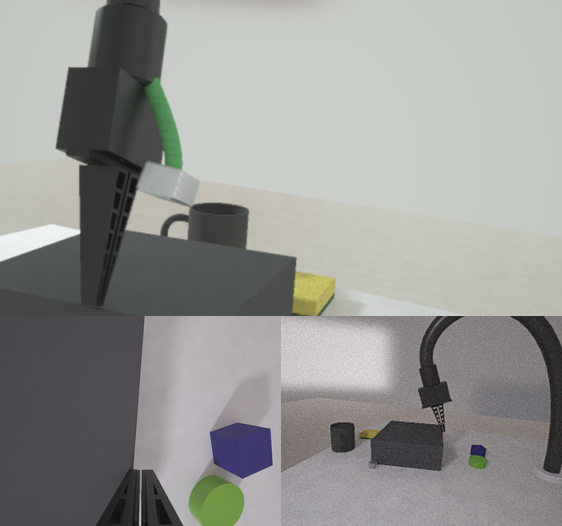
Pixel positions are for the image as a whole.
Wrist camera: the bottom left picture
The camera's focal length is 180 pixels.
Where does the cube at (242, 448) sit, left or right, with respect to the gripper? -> right
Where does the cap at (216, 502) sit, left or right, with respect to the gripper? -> right
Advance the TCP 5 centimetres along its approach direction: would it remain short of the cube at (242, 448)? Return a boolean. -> True
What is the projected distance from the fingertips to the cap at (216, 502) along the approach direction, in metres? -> 0.087
